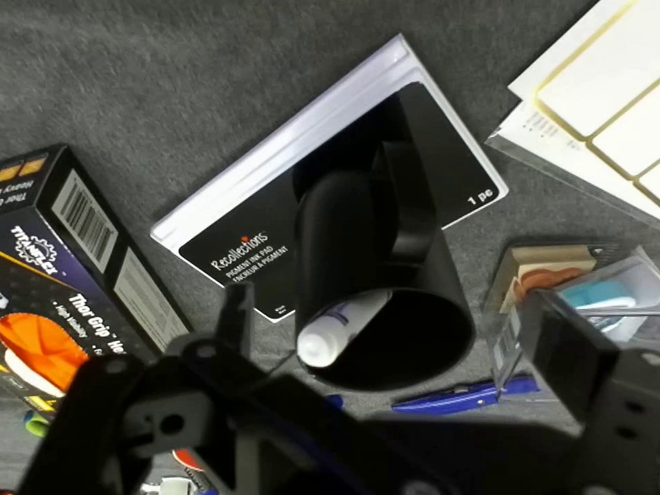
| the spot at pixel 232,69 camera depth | 280 millimetres |
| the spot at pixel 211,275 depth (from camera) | 368 millimetres |
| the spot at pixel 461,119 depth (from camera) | 307 millimetres |
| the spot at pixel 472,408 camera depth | 516 millimetres |
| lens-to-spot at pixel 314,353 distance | 198 millimetres |
